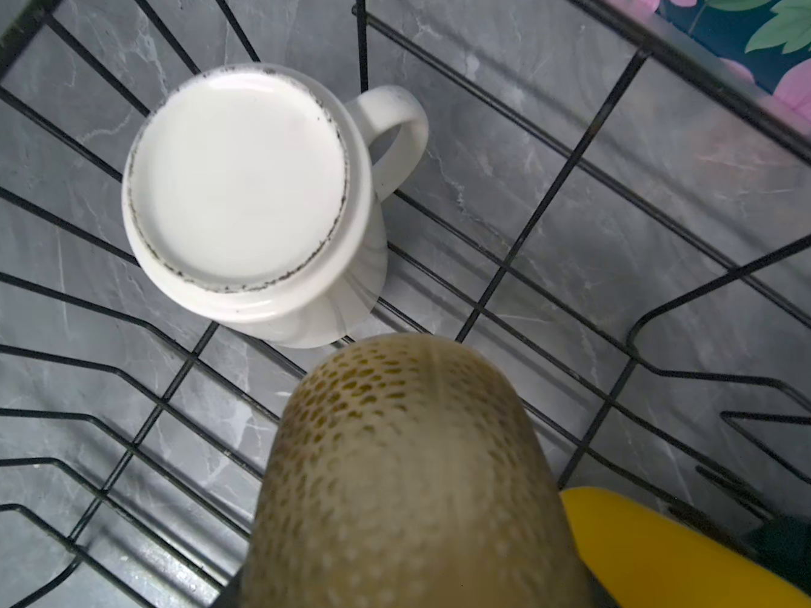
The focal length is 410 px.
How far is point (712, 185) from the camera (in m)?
0.241
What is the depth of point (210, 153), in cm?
12.6
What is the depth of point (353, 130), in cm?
13.0
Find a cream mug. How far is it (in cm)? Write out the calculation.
Location: (254, 185)
Opposite edges: (223, 324), (300, 73)
Apparent span = √((300 − 223)² + (324 − 73)²) = 263 px
Actual span ≈ 7.7 cm
Distance from the camera = focal length × actual span ÷ apparent span = 410 × 7.7 ÷ 263 = 12.0 cm
